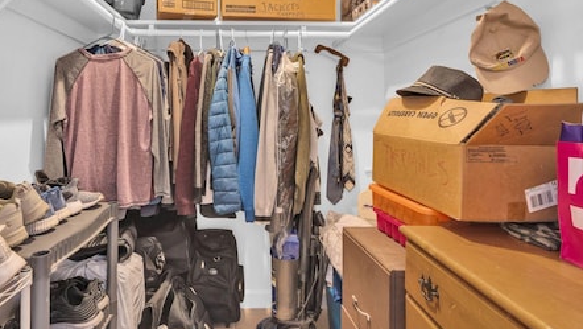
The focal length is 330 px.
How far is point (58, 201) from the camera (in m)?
1.170
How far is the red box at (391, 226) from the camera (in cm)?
113.6
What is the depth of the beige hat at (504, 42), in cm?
106.0
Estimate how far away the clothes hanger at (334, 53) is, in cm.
229.5
